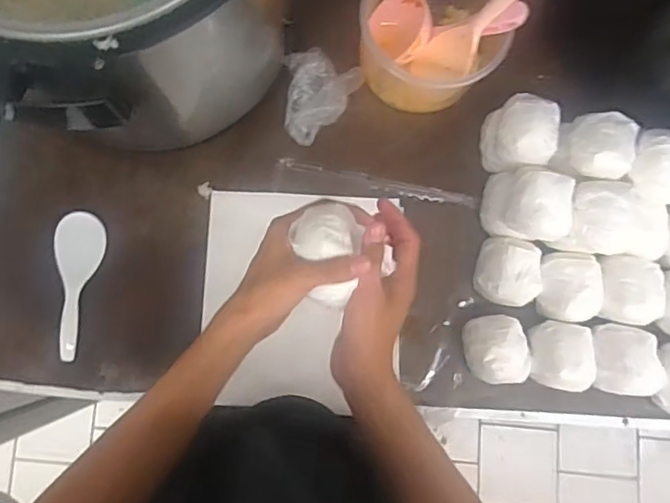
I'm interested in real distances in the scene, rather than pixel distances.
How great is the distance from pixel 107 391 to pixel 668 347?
0.70 meters

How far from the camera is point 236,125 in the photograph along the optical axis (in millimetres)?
727

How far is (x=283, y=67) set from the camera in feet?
2.31

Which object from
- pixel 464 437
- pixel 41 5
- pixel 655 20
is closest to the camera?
pixel 41 5

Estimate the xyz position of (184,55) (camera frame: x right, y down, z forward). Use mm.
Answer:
(-175, -228, 619)

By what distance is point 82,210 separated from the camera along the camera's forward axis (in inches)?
27.63

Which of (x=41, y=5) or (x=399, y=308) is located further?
(x=41, y=5)

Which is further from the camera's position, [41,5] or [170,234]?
[170,234]

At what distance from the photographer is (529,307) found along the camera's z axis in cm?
73.4

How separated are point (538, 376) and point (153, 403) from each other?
472 millimetres

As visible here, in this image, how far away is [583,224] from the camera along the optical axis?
2.196 feet

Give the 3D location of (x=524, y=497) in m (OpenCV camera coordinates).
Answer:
(0.490, 0.640, 1.504)

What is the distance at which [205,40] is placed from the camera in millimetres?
613

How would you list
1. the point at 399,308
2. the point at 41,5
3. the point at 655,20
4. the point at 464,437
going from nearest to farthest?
the point at 399,308, the point at 41,5, the point at 655,20, the point at 464,437

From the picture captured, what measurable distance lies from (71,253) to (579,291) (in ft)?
2.11

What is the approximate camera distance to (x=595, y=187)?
672mm

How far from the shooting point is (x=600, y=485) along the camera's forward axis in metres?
1.53

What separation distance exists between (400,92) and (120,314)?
1.549 feet

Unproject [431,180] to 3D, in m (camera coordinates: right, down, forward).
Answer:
(0.137, -0.102, 0.797)

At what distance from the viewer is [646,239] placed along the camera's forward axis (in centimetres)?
71.4

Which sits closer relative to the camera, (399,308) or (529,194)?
(399,308)

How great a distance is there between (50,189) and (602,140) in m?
0.69

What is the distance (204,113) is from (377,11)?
0.27m
